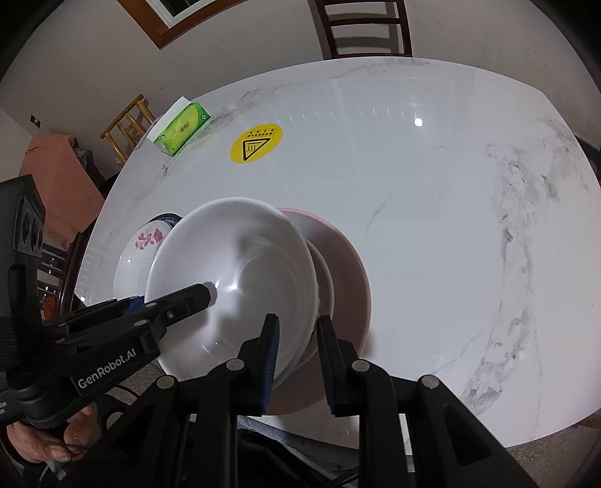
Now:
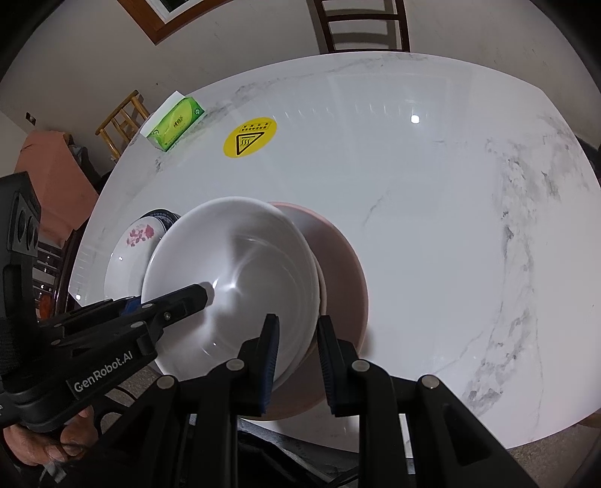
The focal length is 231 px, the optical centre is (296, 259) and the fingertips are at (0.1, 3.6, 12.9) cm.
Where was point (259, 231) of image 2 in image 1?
[261, 232]
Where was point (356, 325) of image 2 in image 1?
[358, 326]
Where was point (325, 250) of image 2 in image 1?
[329, 253]
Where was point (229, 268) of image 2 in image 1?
[232, 269]
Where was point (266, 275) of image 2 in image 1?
[269, 276]
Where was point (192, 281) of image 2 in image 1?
[195, 281]
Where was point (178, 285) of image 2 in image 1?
[181, 285]
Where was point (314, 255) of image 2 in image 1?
[322, 258]
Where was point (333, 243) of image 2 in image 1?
[337, 246]
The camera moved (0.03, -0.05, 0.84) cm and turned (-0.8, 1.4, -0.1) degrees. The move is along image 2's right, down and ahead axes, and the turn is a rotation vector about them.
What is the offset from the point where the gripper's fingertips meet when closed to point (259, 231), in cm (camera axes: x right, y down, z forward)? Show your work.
Same point in image 1: (261, 232)
Lens distortion: small
Without the rotation = (261, 232) rotated by (0.8, -1.4, 0.1) degrees = (255, 229)
Parallax in x = 255 − 259 = -4 px, too small to triangulate
Depth ≈ 14.5 cm
Right of the camera = (x − centre x) × depth ÷ focal length = (259 − 296) × 14.5 ÷ 231 = -2.3 cm
Down from the camera = (y − centre y) × depth ÷ focal length = (231 − 259) × 14.5 ÷ 231 = -1.8 cm
From the fingertips = (right, down, depth) − fingertips = (-2.3, -1.8, 14.5) − (0.1, 3.6, 12.9) = (-2.4, -5.4, 1.6) cm
Would closing now pinch that exact spot? no
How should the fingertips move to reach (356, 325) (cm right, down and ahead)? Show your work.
Same point in image 1: (358, 326)
Lens distortion: small
Without the rotation = (358, 326) rotated by (0.8, -1.4, 0.1) degrees = (352, 322)
Parallax in x = 352 − 356 = -4 px, too small to triangulate
Depth ≈ 12.3 cm
Right of the camera ≈ 3.3 cm
Down from the camera ≈ 3.7 cm
From the fingertips = (right, down, depth) − fingertips = (3.3, 3.7, 12.3) − (0.1, 3.6, 12.9) = (3.2, 0.1, -0.6) cm
Would closing now pinch that exact spot? maybe
